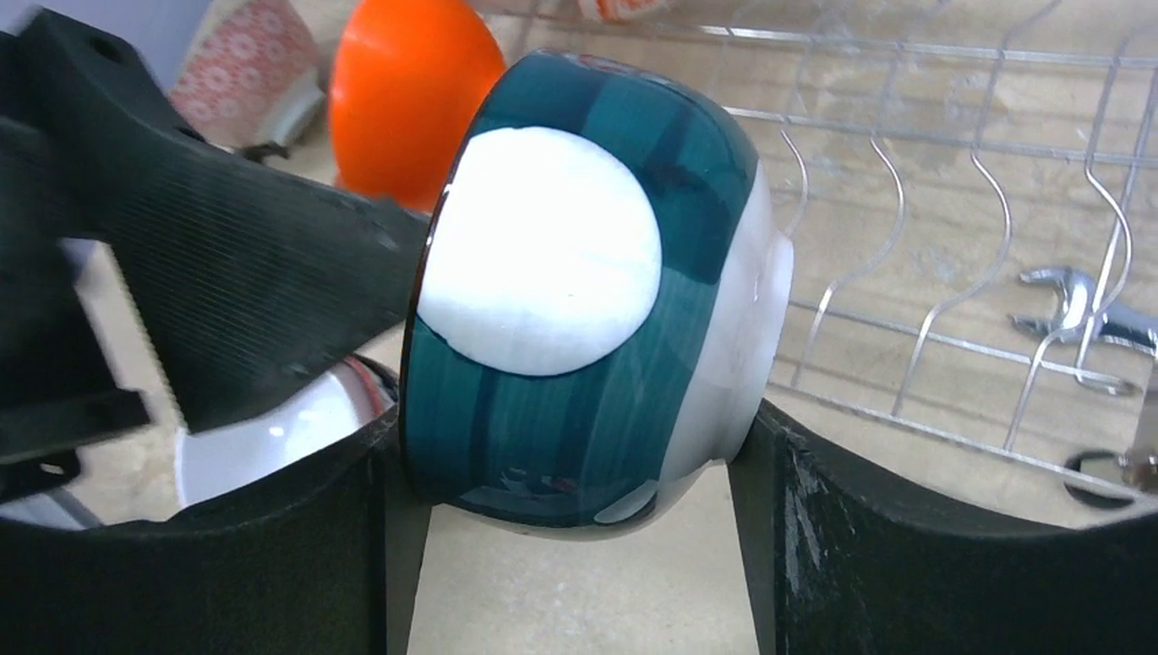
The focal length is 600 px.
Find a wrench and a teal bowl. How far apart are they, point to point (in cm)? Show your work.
Wrench: pixel (1123, 326), depth ~ 24.3 cm
Teal bowl: pixel (597, 321), depth ~ 9.4 cm
Offset across the image ~ 22.0 cm
Depth offset = 24.3 - 9.4 = 14.9 cm
Distance = sqrt(offset across the image**2 + depth offset**2) = sqrt(22.0**2 + 14.9**2) = 26.6 cm
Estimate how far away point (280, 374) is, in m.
0.116
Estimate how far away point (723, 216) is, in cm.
9.9
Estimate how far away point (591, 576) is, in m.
0.302
